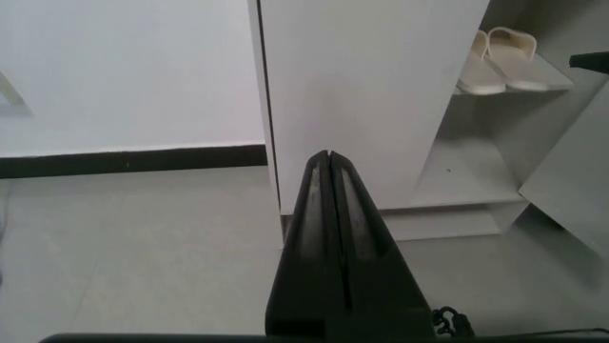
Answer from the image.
Of pixel (60, 267) and the closed door at (370, 86), the more distant from the viewpoint is pixel (60, 267).
The Euclidean distance from the closed door at (370, 86) to pixel (171, 323) measures 49.2 centimeters.
Of pixel (253, 230) and pixel (171, 323), the more remote from the camera is pixel (253, 230).
The camera sees pixel (532, 280) at a depth of 57.0 centimeters.
The range from the camera to pixel (223, 98) is 60.1 centimeters.
distance from pixel (253, 230) to pixel (532, 280) is roughly 53.9 centimeters
The straight-line distance between pixel (60, 267) and pixel (223, 98) is 44.7 centimeters.
